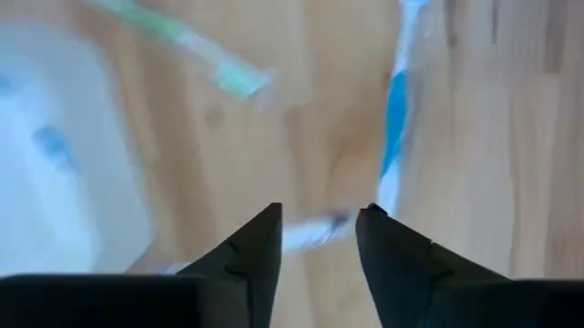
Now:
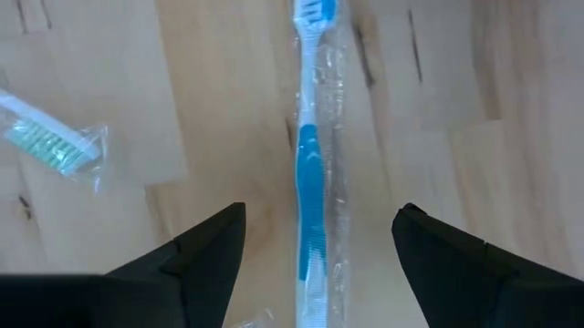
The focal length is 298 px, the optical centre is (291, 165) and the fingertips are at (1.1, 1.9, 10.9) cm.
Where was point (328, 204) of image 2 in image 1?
[407, 132]
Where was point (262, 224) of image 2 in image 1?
[359, 141]
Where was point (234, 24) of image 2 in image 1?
out of view
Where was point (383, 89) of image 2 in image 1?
[462, 47]
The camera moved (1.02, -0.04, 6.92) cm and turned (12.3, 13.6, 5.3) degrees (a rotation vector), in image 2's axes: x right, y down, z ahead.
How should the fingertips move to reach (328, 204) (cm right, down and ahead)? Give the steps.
Same point in image 1: (407, 132)
Lens distortion: small
With the camera's turn undone = (407, 132) rotated by (-12.3, -13.6, -5.3) degrees = (330, 190)
Shift in y = 190 - 204 = -14 px
Pixels from centre = 190 - 165 = 25 px
Depth = (focal length × move down - pixels from centre × move ahead) / shift = (298 × (-0.04) - 25 × 6.92) / (-14) = (-11.92 - 173) / (-14) = -184.92 / (-14) = 13.2 cm
Right of the camera = (x - centre x) × depth / focal length = (328 - 291) × 13.2 / 298 = 1.6 cm
Down from the camera = (y - centre y) × depth / focal length = (204 - 165) × 13.2 / 298 = 1.7 cm
From the fingertips = (right, down, depth) - fingertips = (1.6, 1.7, 13.2) - (1.1, 1.9, 10.9) = (0.5, -0.2, 2.3) cm
Between the fingers? no
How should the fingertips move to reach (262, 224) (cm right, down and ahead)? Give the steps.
Same point in image 1: (359, 141)
Lens distortion: small
With the camera's turn undone = (359, 141) rotated by (-12.3, -13.6, -5.3) degrees = (288, 202)
Shift in x = 288 - 262 = 26 px
Pixels from centre = 288 - 291 = -3 px
Depth = (focal length × move right - pixels from centre × move ahead) / shift = (298 × 1.02 - (-3) × 6.92) / 26 = (303.96 - (-20.76)) / 26 = 324.72 / 26 = 12.5 cm
Right of the camera = (x - centre x) × depth / focal length = (262 - 291) × 12.5 / 298 = -1.2 cm
Down from the camera = (y - centre y) × depth / focal length = (224 - 165) × 12.5 / 298 = 2.5 cm
From the fingertips = (right, down, depth) - fingertips = (-1.2, 2.5, 12.5) - (1.1, 1.9, 10.9) = (-2.3, 0.6, 1.6) cm
Between the fingers? maybe
